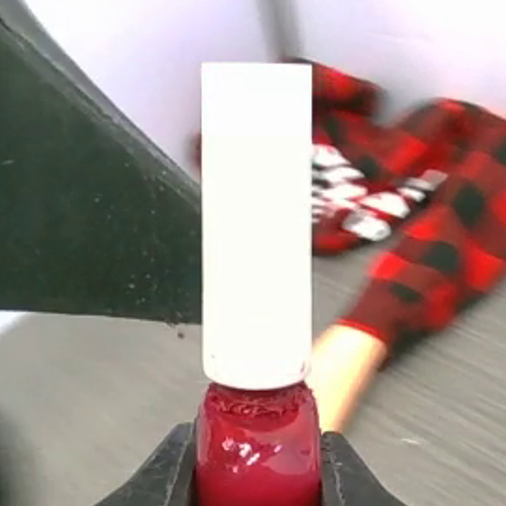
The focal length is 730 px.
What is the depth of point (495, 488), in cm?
50.8
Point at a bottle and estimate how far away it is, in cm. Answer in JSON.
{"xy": [256, 421], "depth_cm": 10.5}
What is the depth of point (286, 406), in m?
0.11
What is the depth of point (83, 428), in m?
0.64
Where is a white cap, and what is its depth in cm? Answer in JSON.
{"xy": [256, 107], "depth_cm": 9.2}
